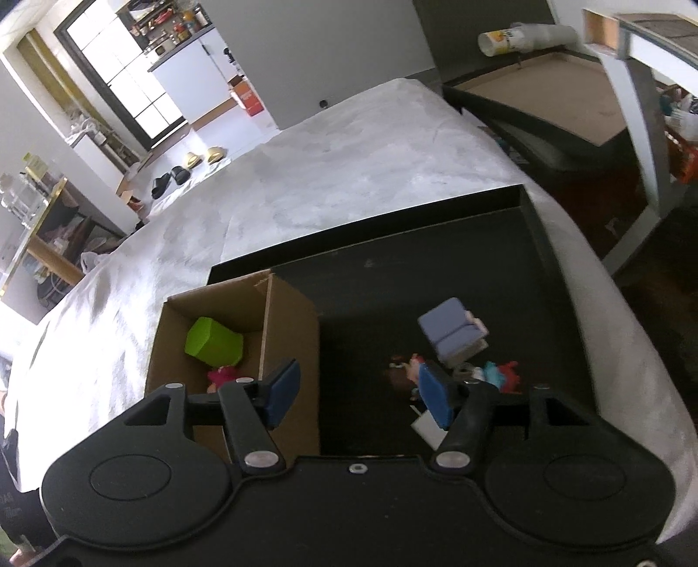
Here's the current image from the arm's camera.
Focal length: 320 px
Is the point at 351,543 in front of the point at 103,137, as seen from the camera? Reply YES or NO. YES
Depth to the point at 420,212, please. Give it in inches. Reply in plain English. Depth: 13.2 in.
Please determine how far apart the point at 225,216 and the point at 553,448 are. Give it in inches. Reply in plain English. roughly 23.0 in
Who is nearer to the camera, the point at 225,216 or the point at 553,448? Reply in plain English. The point at 553,448 is nearer.
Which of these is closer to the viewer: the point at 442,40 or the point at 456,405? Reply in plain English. The point at 456,405.
